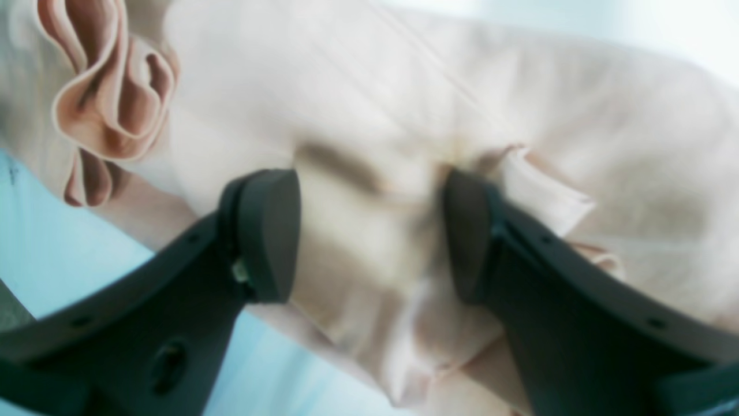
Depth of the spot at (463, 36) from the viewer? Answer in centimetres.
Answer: 15.2 cm.
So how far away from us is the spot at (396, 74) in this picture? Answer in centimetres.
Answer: 15.6 cm.
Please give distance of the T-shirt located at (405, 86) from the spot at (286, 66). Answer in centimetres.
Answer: 6.2 cm.
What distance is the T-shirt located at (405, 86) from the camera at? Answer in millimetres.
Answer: 155 mm.
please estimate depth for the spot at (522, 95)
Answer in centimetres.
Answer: 15.0 cm.
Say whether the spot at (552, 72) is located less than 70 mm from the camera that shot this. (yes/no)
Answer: No.
